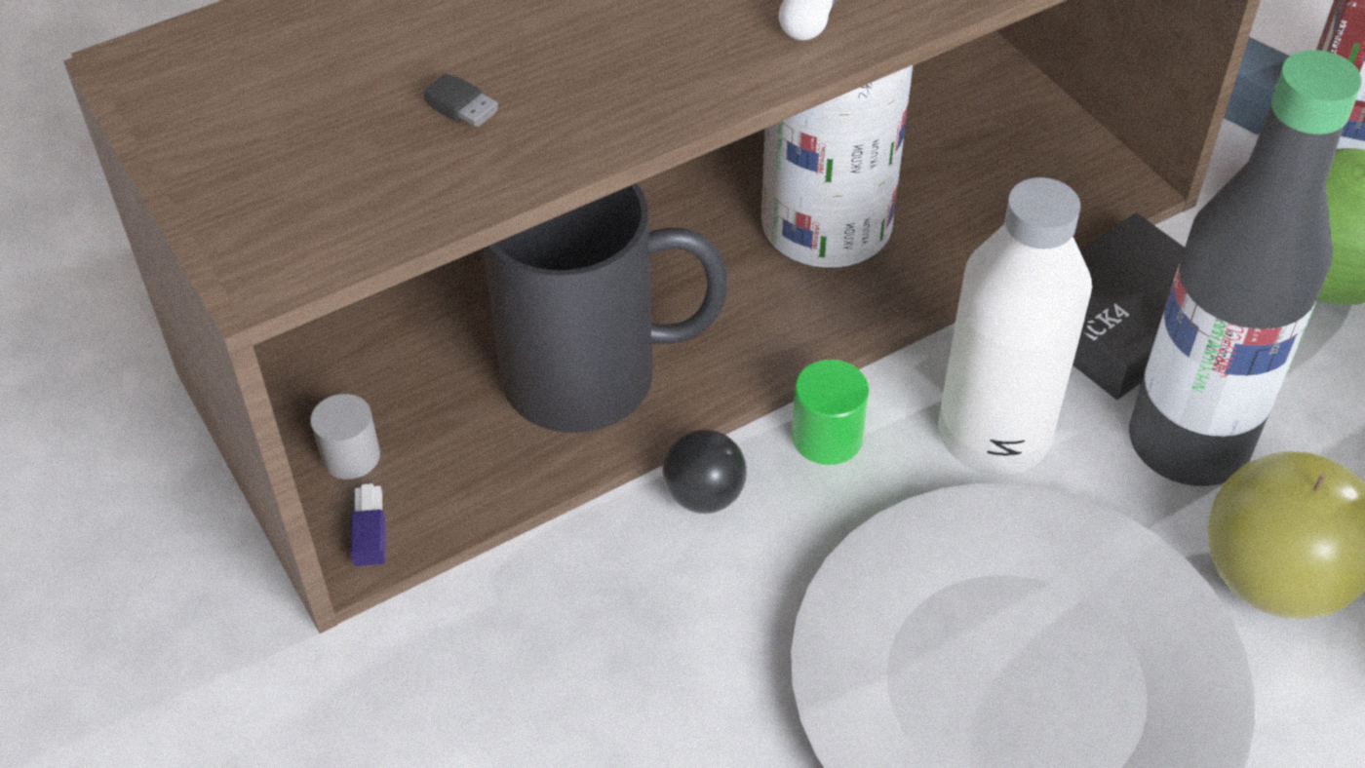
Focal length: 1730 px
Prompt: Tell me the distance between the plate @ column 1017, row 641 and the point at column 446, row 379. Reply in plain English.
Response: It's about 307 mm.

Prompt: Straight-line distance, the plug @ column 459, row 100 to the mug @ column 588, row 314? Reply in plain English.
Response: 128 mm or so.

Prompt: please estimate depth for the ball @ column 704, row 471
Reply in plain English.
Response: 796 mm from the camera.

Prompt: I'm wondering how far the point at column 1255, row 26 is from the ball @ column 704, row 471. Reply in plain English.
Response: About 494 mm, straight-line.

